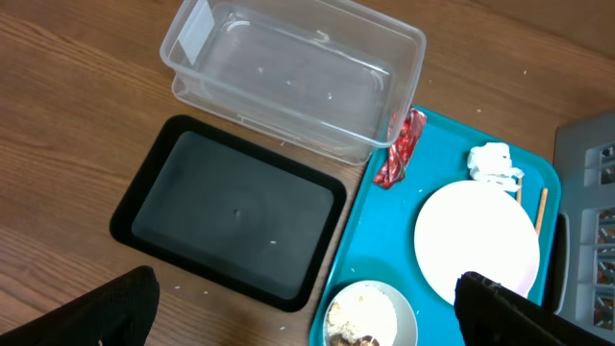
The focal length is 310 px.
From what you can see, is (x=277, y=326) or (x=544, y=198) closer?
(x=277, y=326)

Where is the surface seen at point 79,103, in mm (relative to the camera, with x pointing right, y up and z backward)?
(-335, 104, -452)

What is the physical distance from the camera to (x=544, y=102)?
21.45 inches

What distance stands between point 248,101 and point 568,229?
0.50 metres

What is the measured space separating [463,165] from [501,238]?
122 mm

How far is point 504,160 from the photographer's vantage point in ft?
1.54

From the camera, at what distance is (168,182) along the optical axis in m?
0.44

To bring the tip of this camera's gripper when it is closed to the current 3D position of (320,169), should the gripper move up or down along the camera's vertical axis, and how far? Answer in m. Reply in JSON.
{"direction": "up", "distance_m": 0.041}

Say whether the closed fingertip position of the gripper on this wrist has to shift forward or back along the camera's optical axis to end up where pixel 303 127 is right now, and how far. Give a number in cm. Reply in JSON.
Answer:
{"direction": "forward", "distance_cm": 32.5}

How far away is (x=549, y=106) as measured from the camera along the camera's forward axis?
544mm

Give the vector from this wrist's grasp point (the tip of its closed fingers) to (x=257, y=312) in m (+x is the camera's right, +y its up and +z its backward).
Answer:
(-0.067, -0.150, -0.318)

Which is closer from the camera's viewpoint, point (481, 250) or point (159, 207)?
point (159, 207)

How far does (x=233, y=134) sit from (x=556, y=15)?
598mm

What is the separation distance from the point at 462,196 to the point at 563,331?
1.468 feet

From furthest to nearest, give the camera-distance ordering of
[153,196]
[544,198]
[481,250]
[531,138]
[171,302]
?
[531,138], [544,198], [481,250], [153,196], [171,302]

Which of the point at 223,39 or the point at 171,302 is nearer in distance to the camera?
the point at 171,302

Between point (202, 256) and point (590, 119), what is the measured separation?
620mm

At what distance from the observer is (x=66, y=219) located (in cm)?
41.4

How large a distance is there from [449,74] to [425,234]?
280 millimetres

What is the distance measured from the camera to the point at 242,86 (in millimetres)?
485

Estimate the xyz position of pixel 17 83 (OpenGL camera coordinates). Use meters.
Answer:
(-0.422, 0.132, -0.450)

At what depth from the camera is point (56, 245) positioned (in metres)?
0.41

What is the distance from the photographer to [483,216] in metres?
0.47

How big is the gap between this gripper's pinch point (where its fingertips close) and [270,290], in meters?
0.35

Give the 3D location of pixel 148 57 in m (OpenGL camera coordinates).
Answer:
(-0.247, 0.181, -0.479)

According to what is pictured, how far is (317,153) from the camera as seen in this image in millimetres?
475

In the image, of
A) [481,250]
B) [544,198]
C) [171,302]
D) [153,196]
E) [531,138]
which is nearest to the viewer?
[171,302]
